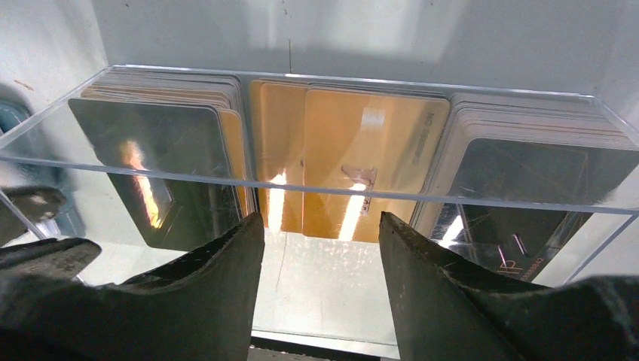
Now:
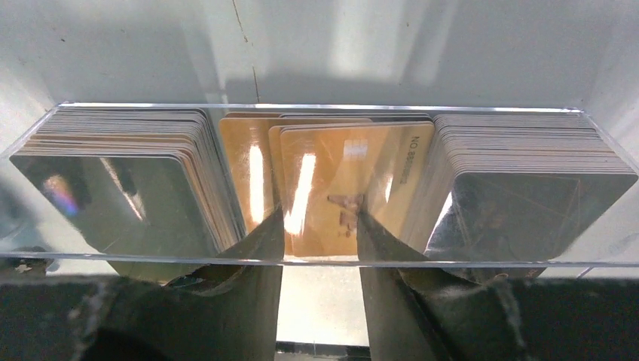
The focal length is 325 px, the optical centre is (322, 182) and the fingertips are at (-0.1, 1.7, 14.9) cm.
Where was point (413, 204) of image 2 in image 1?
[427, 181]
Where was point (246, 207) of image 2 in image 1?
[264, 173]
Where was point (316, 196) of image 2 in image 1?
[330, 165]
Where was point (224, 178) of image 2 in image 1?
[249, 144]
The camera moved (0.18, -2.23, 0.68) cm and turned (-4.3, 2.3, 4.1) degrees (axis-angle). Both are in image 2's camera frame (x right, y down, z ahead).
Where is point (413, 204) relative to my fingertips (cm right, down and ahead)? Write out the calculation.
In image 1: (427, 181)
Lens distortion: small
With the camera's turn undone = (427, 181) rotated by (4.3, -2.3, -4.1) degrees = (412, 150)
Shift in y = 150 - 204 = -54 px
Pixels from centre = 150 - 182 = -32 px
Depth = (focal length * move down - pixels from centre * move ahead) / shift = (325 * (-2.23) - (-32) * 0.68) / (-54) = (-724.75 - (-21.76)) / (-54) = -702.99 / (-54) = 13.0 cm
Right of the camera = (x - centre x) * depth / focal length = (413 - 322) * 13.0 / 325 = 3.6 cm
Down from the camera = (y - centre y) * depth / focal length = (204 - 182) * 13.0 / 325 = 0.9 cm
From the fingertips = (right, down, depth) - fingertips = (3.6, 0.9, 13.0) - (-0.1, 1.7, 14.9) = (3.7, -0.8, -1.9) cm
If I closed now, would that point be between the fingertips? no
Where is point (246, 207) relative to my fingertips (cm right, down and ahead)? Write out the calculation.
In image 1: (264, 173)
Lens distortion: small
With the camera's turn undone = (264, 173) rotated by (4.3, -2.3, -4.1) degrees = (249, 153)
Shift in y = 153 - 207 = -54 px
Pixels from centre = 153 - 182 = -29 px
Depth = (focal length * move down - pixels from centre * move ahead) / shift = (325 * (-2.23) - (-29) * 0.68) / (-54) = (-724.75 - (-19.72)) / (-54) = -705.03 / (-54) = 13.1 cm
Right of the camera = (x - centre x) * depth / focal length = (246 - 322) * 13.1 / 325 = -3.1 cm
Down from the camera = (y - centre y) * depth / focal length = (207 - 182) * 13.1 / 325 = 1.0 cm
From the fingertips = (right, down, depth) - fingertips = (-3.1, 1.0, 13.1) - (-0.1, 1.7, 14.9) = (-3.0, -0.7, -1.8) cm
If I closed now, would that point be between the fingertips? no
